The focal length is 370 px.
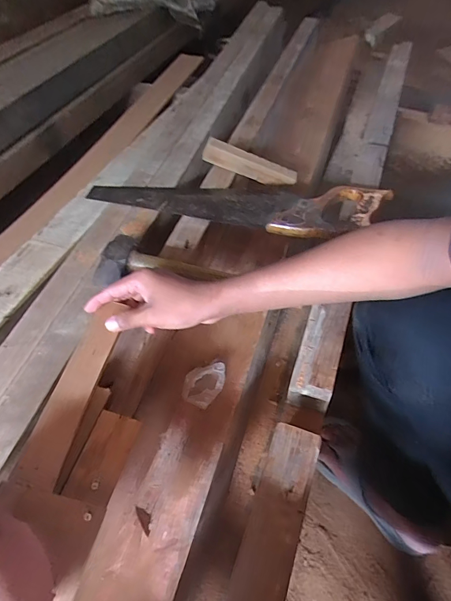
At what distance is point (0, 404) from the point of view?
1.467 ft

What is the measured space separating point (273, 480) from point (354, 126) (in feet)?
2.864

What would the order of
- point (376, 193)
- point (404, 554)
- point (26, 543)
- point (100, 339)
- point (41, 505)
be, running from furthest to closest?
point (404, 554) → point (376, 193) → point (100, 339) → point (41, 505) → point (26, 543)

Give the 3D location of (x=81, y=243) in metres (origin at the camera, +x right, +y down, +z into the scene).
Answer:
(-0.239, -0.095, 0.609)

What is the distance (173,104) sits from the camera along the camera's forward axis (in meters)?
1.143

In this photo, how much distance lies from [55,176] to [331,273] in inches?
38.31

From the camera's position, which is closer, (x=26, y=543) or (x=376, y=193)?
(x=26, y=543)

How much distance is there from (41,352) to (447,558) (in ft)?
2.500

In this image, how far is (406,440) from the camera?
18.49 inches

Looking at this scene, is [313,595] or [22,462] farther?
[313,595]

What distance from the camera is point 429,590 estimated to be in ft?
2.088

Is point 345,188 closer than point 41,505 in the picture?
No

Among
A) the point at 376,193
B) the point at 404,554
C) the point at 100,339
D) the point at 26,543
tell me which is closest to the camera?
the point at 26,543

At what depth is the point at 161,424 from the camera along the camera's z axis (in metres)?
0.485

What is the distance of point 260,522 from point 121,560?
16.0 centimetres

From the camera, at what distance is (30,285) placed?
729 mm

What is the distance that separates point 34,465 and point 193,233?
387 mm

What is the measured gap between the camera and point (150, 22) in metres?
1.128

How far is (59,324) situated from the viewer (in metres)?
0.512

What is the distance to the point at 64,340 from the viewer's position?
0.495m

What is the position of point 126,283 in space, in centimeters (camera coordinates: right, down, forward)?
(-11.6, -2.0, 43.1)

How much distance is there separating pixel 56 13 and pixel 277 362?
4.219 feet

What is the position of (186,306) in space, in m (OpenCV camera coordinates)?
(-0.044, 0.006, 0.417)
